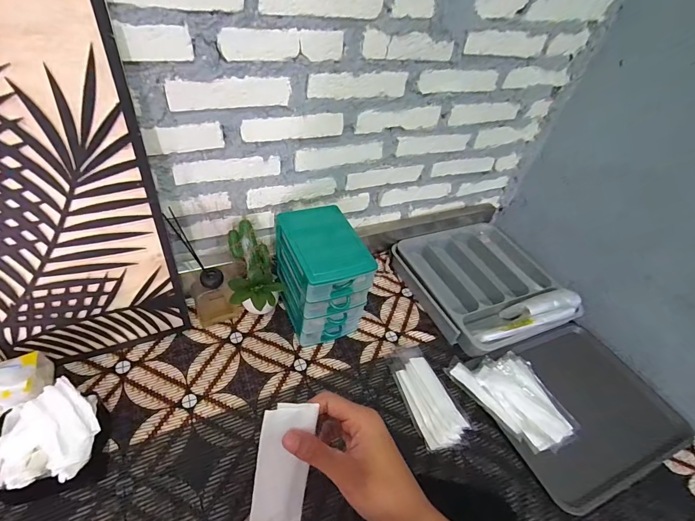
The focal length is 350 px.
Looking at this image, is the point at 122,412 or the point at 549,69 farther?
the point at 549,69

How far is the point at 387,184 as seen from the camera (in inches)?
33.30

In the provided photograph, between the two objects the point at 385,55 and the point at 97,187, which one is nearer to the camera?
the point at 97,187

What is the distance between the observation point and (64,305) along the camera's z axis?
56.9cm

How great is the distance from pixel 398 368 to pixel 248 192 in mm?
459

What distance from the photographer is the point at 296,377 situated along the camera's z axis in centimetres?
67.8

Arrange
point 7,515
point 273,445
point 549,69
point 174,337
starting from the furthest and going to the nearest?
point 549,69, point 174,337, point 7,515, point 273,445

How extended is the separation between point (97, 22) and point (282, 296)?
54.6 cm

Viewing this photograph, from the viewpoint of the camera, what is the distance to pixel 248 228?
2.314ft

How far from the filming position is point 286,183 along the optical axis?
70.8cm

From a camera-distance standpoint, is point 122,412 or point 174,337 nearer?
point 122,412

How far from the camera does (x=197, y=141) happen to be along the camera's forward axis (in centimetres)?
57.2

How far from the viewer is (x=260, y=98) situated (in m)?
0.573

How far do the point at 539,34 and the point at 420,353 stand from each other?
2.223 feet

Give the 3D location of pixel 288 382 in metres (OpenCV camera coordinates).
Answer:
(-0.117, 0.236, 0.669)

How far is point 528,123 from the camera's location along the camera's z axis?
92.4 centimetres

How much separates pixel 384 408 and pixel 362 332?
0.176 m

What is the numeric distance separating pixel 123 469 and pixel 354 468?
0.460 meters

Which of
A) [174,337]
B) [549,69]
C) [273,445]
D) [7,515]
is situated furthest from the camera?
[549,69]

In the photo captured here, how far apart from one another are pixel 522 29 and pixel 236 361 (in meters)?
0.845

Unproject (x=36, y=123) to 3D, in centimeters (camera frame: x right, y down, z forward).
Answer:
(-39.6, -17.4, 42.9)

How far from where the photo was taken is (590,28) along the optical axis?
795 mm

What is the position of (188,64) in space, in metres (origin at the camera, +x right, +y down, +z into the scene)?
(-0.228, -0.278, 0.500)
